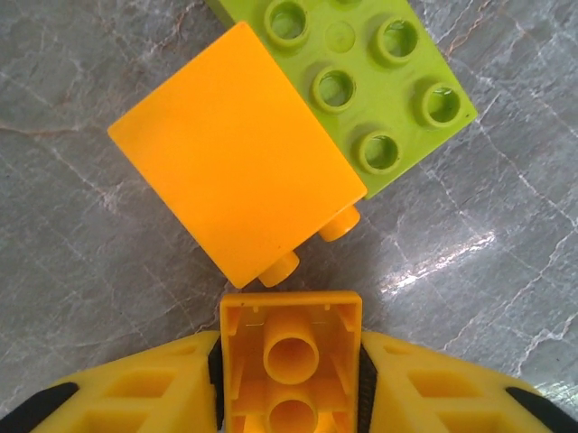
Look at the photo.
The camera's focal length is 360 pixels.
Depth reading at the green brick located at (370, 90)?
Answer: 7.5 centimetres.
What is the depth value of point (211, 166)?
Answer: 6.5 centimetres.
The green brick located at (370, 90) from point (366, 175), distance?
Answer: 1.8 centimetres.
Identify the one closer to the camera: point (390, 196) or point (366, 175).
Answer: Point (366, 175).
